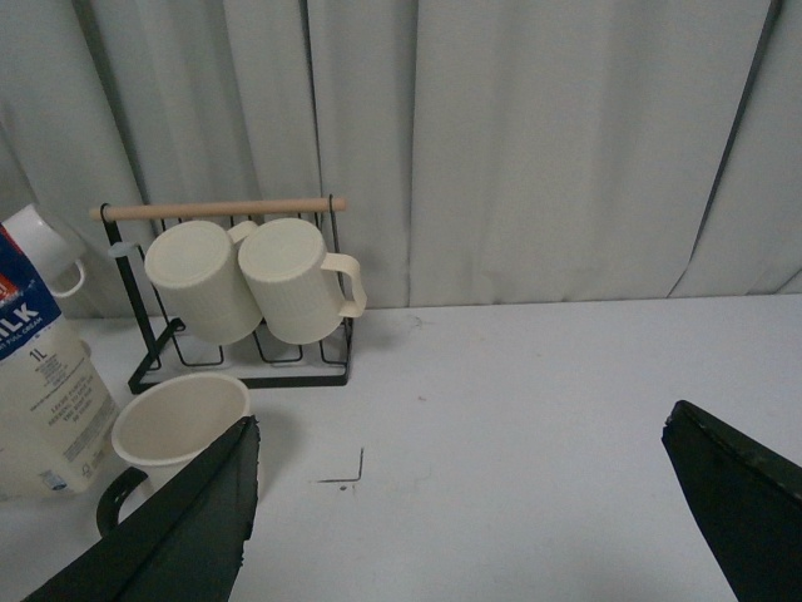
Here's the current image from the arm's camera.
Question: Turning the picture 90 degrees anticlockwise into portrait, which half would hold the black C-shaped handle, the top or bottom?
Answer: Bottom

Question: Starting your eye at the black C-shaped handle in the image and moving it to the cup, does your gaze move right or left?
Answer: Right

